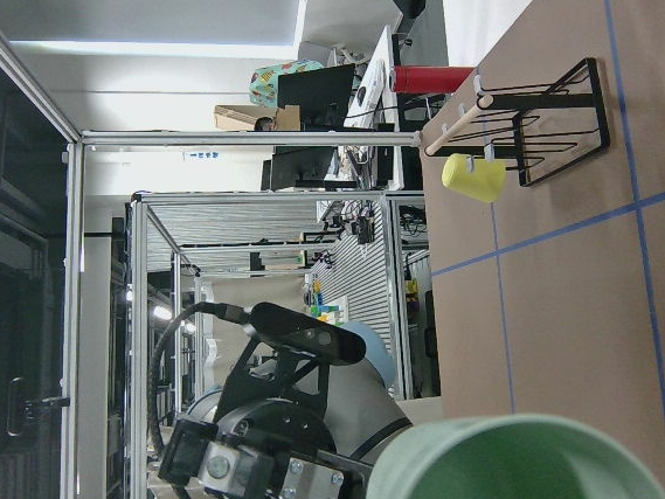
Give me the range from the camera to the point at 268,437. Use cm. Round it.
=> I'd say 30 cm.
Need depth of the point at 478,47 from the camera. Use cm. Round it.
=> About 109 cm.
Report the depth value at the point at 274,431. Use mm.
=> Roughly 308 mm.
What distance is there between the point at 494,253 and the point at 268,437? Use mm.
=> About 737 mm apart.
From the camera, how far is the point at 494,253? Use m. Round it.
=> 0.96 m from the camera.
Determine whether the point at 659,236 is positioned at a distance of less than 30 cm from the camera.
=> No.
